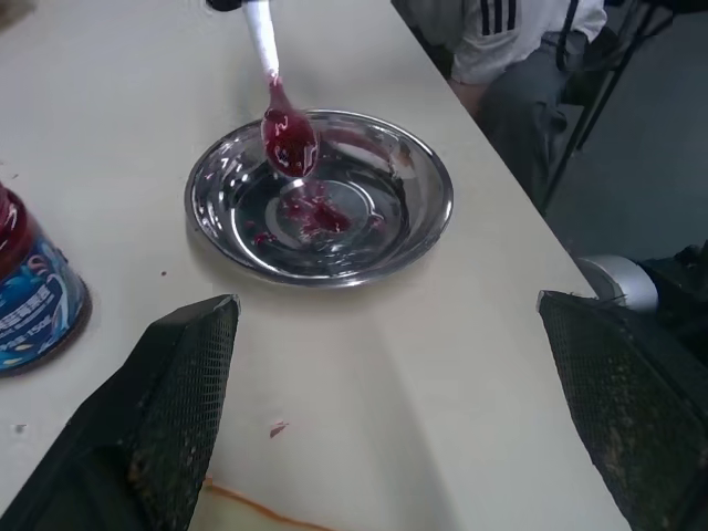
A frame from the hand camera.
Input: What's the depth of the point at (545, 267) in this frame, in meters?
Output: Somewhere near 0.227 m.
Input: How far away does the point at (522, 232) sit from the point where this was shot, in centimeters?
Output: Its depth is about 24.2 cm.
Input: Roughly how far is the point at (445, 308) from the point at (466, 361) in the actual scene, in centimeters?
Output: ~2.8 cm
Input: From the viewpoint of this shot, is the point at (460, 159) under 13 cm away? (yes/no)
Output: No
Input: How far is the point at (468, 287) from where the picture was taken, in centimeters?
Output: I'd say 21.7 cm.
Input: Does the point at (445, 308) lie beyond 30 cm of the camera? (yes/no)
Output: No
